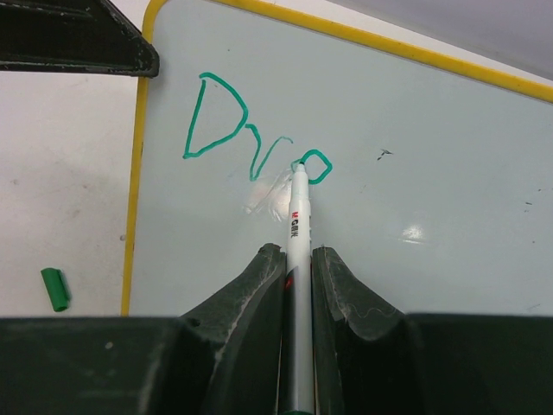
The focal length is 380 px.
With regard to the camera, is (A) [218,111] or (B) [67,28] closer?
(B) [67,28]

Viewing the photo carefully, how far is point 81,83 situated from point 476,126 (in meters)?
0.474

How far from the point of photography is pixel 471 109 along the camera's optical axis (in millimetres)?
164

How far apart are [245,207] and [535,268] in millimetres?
156

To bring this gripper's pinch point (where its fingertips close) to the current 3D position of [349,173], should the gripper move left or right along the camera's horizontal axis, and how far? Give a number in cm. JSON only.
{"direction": "right", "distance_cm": 2.9}

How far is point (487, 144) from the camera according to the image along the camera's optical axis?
0.166 meters

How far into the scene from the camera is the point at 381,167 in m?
0.186

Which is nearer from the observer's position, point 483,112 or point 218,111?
point 483,112

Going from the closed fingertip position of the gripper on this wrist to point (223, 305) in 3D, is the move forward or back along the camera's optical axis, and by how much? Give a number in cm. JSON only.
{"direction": "back", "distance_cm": 6.5}

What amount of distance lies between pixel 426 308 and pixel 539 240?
0.222 ft

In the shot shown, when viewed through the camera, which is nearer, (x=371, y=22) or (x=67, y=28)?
(x=67, y=28)

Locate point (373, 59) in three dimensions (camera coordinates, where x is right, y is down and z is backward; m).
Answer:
(0.045, -0.069, -0.170)

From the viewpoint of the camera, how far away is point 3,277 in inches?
14.20

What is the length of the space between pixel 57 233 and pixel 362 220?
0.319 m

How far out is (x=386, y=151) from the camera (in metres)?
0.183

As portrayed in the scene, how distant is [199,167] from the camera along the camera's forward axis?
22.0cm

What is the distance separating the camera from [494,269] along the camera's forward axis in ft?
0.604

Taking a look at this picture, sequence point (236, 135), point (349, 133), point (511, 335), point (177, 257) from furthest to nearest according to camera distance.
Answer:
point (177, 257)
point (236, 135)
point (349, 133)
point (511, 335)

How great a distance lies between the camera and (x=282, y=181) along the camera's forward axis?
0.206 metres

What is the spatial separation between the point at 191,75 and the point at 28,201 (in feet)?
0.960

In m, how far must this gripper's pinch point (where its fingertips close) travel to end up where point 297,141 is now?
0.071

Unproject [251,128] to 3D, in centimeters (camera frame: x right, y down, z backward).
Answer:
(-1.3, -4.2, -20.2)

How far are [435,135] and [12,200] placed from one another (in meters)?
0.413

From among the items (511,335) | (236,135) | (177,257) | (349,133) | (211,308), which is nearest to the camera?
(511,335)

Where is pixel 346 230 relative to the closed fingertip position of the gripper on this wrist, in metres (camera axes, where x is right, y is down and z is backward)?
(0.029, -0.005, -0.055)

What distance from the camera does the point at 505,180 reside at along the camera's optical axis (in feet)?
0.553

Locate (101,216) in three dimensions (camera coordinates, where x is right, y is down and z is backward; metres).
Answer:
(-0.176, 0.009, -0.392)
